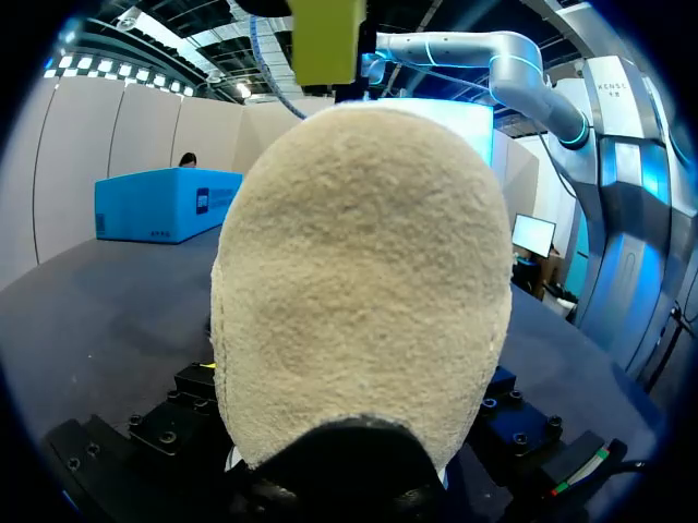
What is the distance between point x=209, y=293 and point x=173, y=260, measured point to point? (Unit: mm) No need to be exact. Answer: 133
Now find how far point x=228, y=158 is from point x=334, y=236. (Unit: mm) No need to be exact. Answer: 2934
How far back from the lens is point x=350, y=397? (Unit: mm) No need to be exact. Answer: 42
